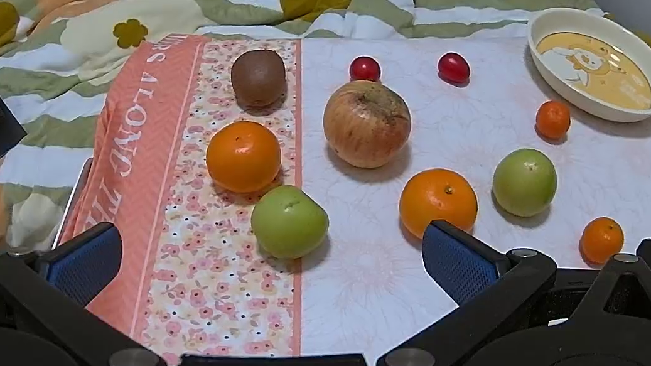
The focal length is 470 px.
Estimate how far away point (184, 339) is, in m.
0.289
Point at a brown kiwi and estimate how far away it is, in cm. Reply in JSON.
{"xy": [258, 71], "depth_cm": 44.0}
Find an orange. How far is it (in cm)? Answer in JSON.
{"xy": [435, 193], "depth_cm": 31.6}
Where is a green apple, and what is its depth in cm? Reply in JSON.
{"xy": [289, 221], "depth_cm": 30.8}
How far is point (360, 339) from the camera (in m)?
0.283
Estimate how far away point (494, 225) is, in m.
0.339
